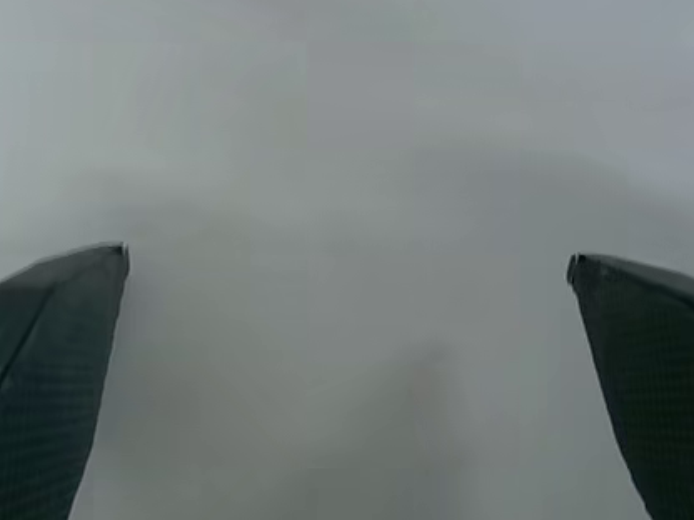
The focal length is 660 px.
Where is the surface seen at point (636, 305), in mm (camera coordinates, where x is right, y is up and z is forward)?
(36, -6, 85)

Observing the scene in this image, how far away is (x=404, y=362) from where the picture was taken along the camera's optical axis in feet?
0.35

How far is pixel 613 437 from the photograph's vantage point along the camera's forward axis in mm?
102

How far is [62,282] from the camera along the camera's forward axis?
0.08m

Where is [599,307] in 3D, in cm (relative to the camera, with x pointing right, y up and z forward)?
(3.6, -0.7, 9.6)

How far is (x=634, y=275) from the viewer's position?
8.7 centimetres

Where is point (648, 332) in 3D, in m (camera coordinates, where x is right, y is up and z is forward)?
(0.036, -0.009, 0.083)

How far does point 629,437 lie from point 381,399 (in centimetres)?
3.5

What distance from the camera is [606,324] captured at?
94mm

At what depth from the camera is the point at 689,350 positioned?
0.07 meters

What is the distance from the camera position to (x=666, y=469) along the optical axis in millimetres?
79

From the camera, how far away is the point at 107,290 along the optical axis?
8.7cm

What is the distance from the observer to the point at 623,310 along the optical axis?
8.9 centimetres
